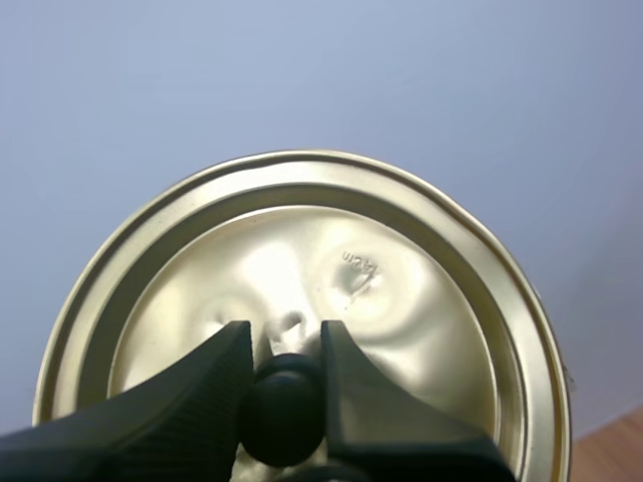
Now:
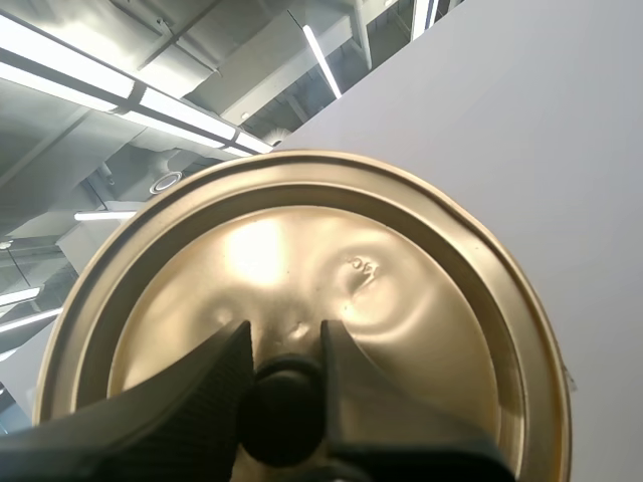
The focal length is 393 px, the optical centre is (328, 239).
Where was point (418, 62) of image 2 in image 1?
out of view
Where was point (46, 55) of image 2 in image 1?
out of view
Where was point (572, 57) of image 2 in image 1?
out of view
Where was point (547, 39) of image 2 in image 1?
out of view
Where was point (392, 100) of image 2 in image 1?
out of view
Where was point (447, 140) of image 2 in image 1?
out of view
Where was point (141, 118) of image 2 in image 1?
out of view
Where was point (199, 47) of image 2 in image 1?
out of view
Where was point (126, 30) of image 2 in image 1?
out of view
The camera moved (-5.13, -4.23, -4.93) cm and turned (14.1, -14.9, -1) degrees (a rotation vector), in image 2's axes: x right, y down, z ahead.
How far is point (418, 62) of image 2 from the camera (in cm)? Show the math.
Match in image 1: out of view, so can't triangulate
Depth by eye: about 29.7 cm
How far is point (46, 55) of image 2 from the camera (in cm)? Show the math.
Match in image 1: out of view, so can't triangulate
Depth by eye: about 66.2 cm
